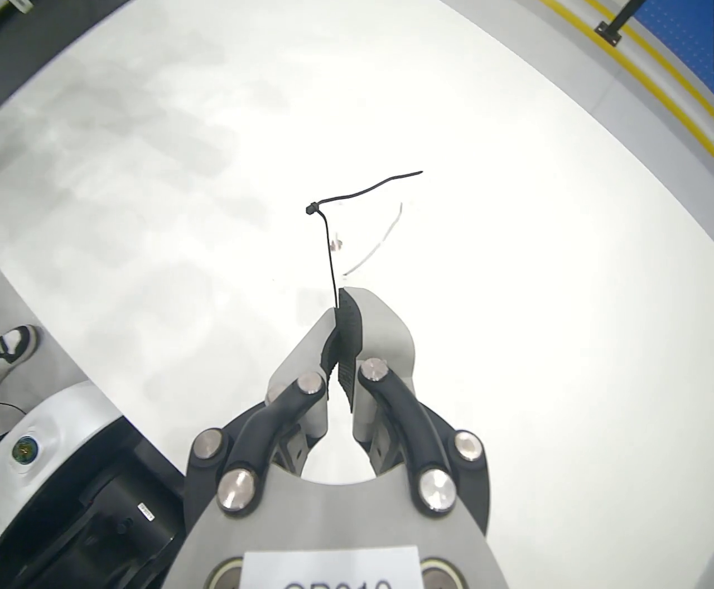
(1) Please report the distance between the lens and pixel column 267, row 129. Give it in metres. Answer in a sentence.
Solution: Looking through the camera, pixel column 267, row 129 is about 0.287 m away.
(2) In this picture, how far from the camera is pixel column 605, row 92 in metres? Answer in a sentence.
Solution: The depth of pixel column 605, row 92 is 1.084 m.
(3) Give the depth of pixel column 435, row 25 relative to the camera. Give it in metres. Answer in a sentence.
Solution: From the lens, pixel column 435, row 25 is about 0.336 m away.
